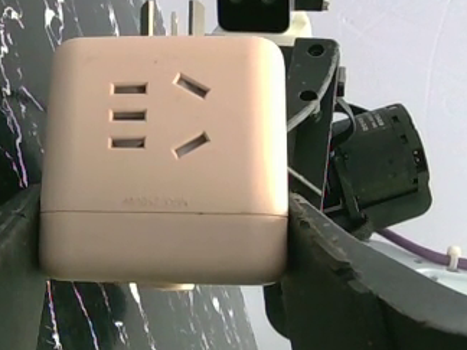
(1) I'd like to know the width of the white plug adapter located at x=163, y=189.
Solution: 0.06 m
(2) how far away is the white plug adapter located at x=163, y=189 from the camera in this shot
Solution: 0.13 m
